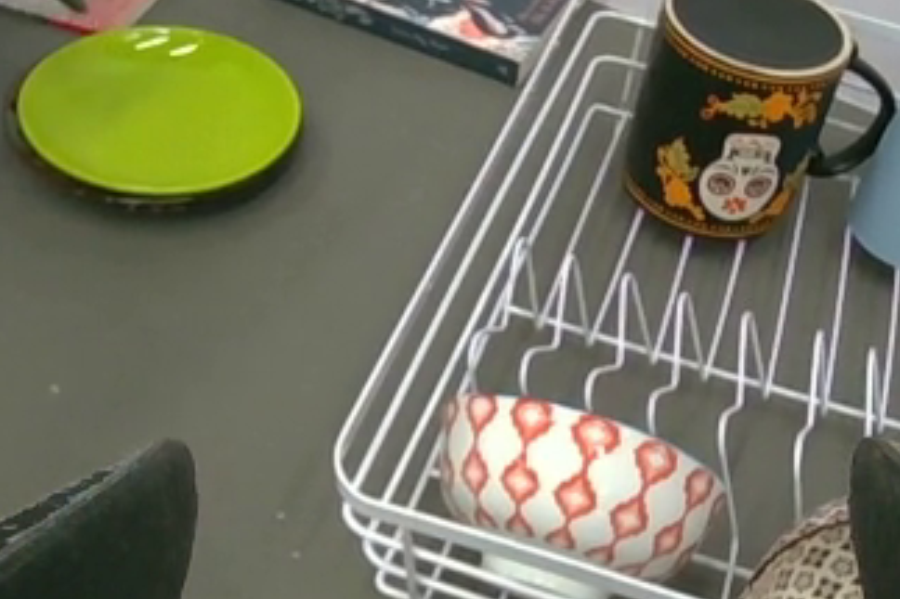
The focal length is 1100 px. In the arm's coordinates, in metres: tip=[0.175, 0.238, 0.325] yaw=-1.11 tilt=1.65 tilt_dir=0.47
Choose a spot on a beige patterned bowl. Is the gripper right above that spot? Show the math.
Beige patterned bowl: at (806, 589)
Going straight down, the gripper lands: below the picture
Offset right in the picture ≈ 0.122 m
Offset up in the picture ≈ 0.111 m
Picture right, in the arm's axes = (cos(yaw), sin(yaw)) = (cos(-1.11), sin(-1.11)) = (0.445, -0.896)
Picture up, in the arm's axes = (-sin(yaw), cos(yaw)) = (0.896, 0.445)
Move = offset right × picture right + offset up × picture up = 0.122 × (0.445, -0.896) + 0.111 × (0.896, 0.445) = (0.154, -0.060) m
Target = tip + move = (0.175, 0.238) + (0.154, -0.060) = (0.329, 0.178) m
Distance to move = √(0.154² + (-0.060)²) = 0.165 m
Lined up (within 0.02 m)? 0.165 ≥ 0.02, so no
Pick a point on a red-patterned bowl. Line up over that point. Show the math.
Red-patterned bowl: at (564, 477)
Going straight down, the gripper lands: below the picture
Offset right in the picture ≈ 0.033 m
Offset up in the picture ≈ 0.136 m
Picture right, in the arm's axes = (cos(yaw), sin(yaw)) = (cos(-1.11), sin(-1.11)) = (0.445, -0.896)
Picture up, in the arm's axes = (-sin(yaw), cos(yaw)) = (0.896, 0.445)
Move = offset right × picture right + offset up × picture up = 0.033 × (0.445, -0.896) + 0.136 × (0.896, 0.445) = (0.137, 0.031) m
Target = tip + move = (0.175, 0.238) + (0.137, 0.031) = (0.312, 0.269) m
Distance to move = √(0.137² + 0.031²) = 0.140 m
Lined up already (within 0.02 m)? 0.140 ≥ 0.02, so no
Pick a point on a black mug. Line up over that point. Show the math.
Black mug: at (750, 54)
Going straight down, the gripper lands: below the picture
Offset right in the picture ≈ 0.128 m
Offset up in the picture ≈ 0.388 m
Picture right, in the arm's axes = (cos(yaw), sin(yaw)) = (cos(-1.11), sin(-1.11)) = (0.445, -0.896)
Picture up, in the arm's axes = (-sin(yaw), cos(yaw)) = (0.896, 0.445)
Move = offset right × picture right + offset up × picture up = 0.128 × (0.445, -0.896) + 0.388 × (0.896, 0.445) = (0.405, 0.058) m
Target = tip + move = (0.175, 0.238) + (0.405, 0.058) = (0.580, 0.296) m
Distance to move = √(0.405² + 0.058²) = 0.409 m
Lined up already (within 0.02 m)? 0.409 ≥ 0.02, so no
